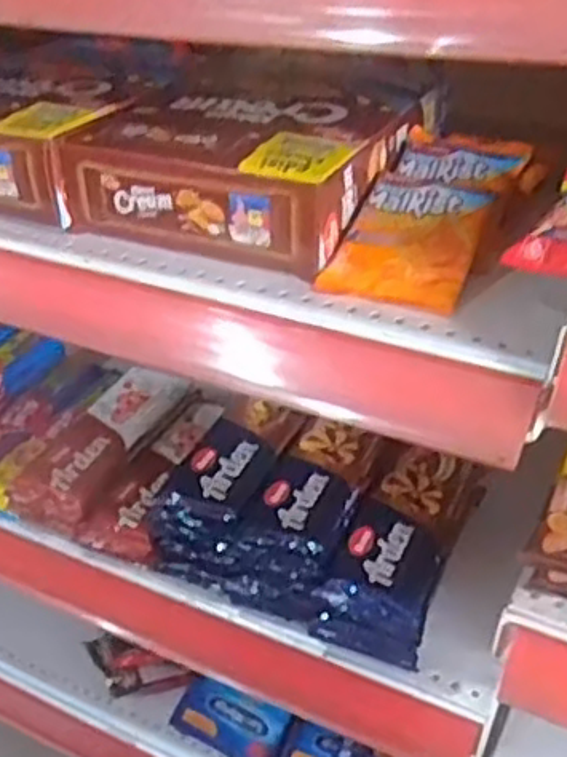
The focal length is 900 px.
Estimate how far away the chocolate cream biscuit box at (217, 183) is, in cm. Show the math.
Endpoints: (64, 136), (361, 202)
Physical size ≈ 17.9 cm
Apparent size = √((361 - 64)² + (202 - 136)²) = 304 px
Depth = focal length × physical size / apparent size = 900 × 17.9 / 304 = 53.0 cm
